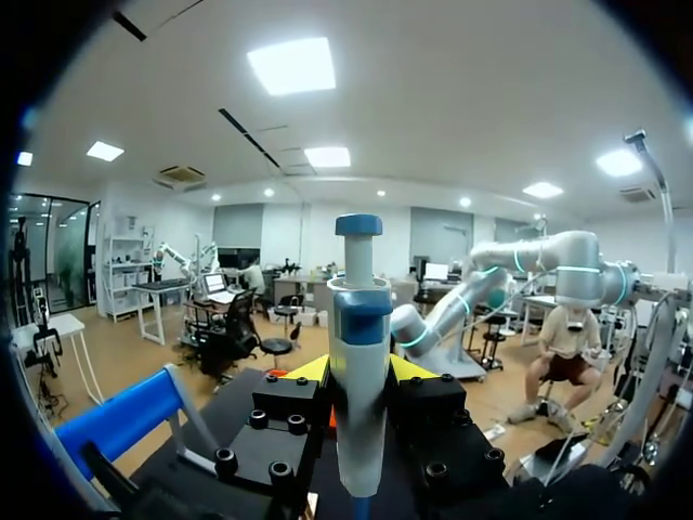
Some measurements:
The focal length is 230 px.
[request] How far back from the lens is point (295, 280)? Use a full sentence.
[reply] The picture puts point (295, 280) at a depth of 4.00 m.
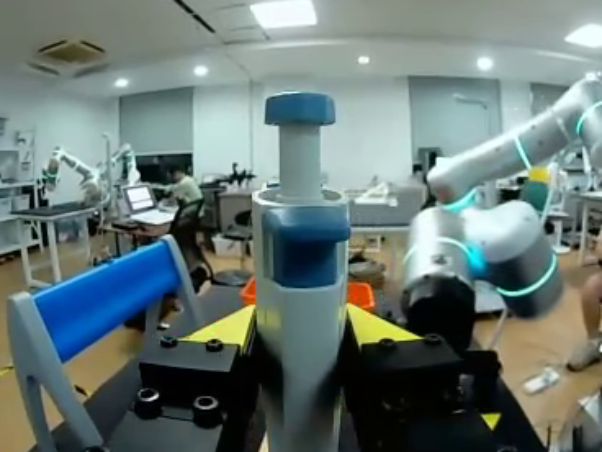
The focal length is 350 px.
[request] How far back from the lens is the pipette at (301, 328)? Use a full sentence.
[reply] The picture puts the pipette at (301, 328) at a depth of 0.08 m.
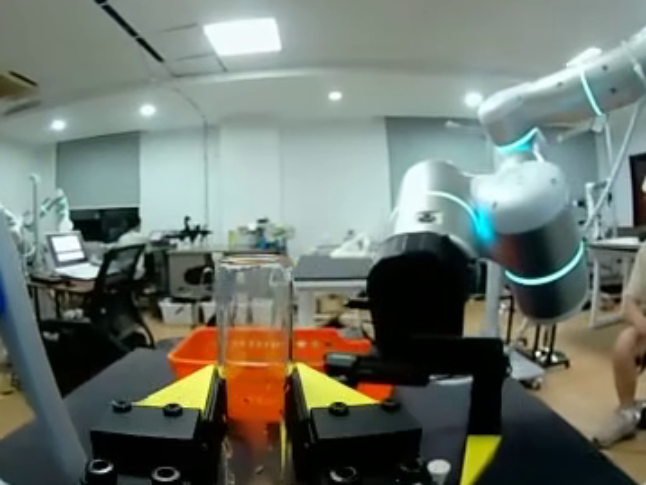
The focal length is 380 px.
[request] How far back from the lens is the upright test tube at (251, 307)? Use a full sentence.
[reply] The picture puts the upright test tube at (251, 307) at a depth of 0.09 m.
